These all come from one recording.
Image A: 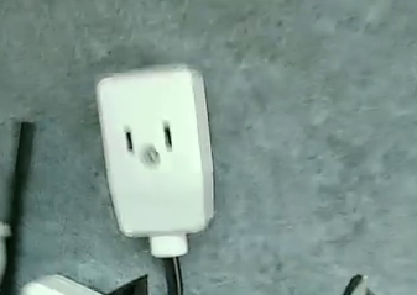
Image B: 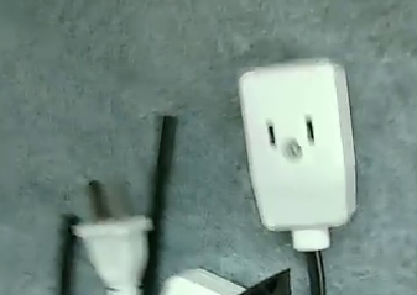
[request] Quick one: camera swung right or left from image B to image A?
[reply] Right
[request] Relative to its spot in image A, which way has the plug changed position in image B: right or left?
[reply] Right
